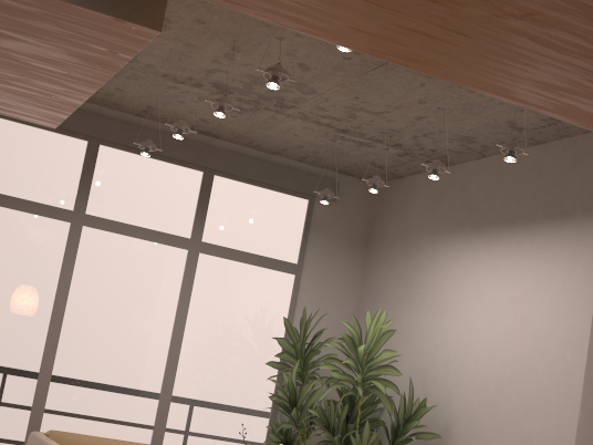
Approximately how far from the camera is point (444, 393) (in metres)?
7.31

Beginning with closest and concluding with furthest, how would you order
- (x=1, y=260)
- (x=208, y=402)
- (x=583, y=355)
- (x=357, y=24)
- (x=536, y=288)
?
(x=357, y=24), (x=583, y=355), (x=536, y=288), (x=1, y=260), (x=208, y=402)

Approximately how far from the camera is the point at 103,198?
26.3ft

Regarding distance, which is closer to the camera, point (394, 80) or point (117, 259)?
point (394, 80)

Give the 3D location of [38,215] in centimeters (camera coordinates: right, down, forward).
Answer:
(-207, -6, 778)

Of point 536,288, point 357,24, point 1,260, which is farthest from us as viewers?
point 1,260

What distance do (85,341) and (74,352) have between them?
0.41ft

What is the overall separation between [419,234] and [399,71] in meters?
2.46

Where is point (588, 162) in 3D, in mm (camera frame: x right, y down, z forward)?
(1907, -393, 6455)

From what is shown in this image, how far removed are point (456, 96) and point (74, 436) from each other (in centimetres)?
340

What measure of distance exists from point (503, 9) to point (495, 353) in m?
3.91

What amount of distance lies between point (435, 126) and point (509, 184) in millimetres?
727

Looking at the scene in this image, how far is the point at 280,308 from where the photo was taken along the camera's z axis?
859 centimetres

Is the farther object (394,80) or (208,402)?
(208,402)

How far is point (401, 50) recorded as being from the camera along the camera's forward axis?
3939mm

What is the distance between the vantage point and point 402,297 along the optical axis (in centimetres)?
821

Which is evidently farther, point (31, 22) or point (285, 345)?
point (285, 345)

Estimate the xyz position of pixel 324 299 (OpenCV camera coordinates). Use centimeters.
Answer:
(25, 69, 879)

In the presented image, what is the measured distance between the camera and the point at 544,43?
11.9ft

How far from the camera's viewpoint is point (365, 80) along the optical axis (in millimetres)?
6264

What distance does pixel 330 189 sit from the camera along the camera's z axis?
314 inches

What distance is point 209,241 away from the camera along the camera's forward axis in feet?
27.5

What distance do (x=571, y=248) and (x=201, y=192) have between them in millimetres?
3293
